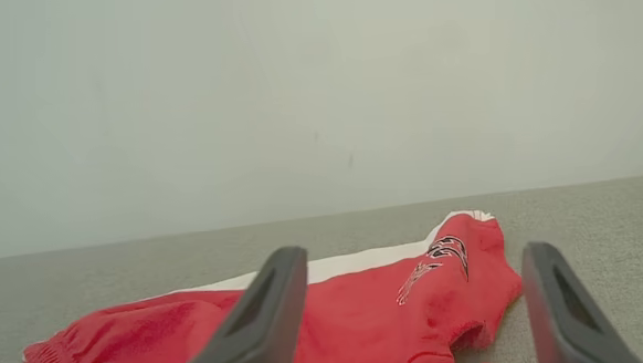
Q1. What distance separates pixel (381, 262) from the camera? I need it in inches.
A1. Approximately 14.7 inches

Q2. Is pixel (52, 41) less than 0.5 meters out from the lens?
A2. No

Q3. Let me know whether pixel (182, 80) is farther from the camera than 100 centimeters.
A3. No

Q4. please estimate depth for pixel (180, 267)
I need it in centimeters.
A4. Approximately 46.0 centimeters

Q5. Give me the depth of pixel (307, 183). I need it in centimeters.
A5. Approximately 67.1 centimeters

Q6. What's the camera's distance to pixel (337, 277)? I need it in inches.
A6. Approximately 14.2 inches

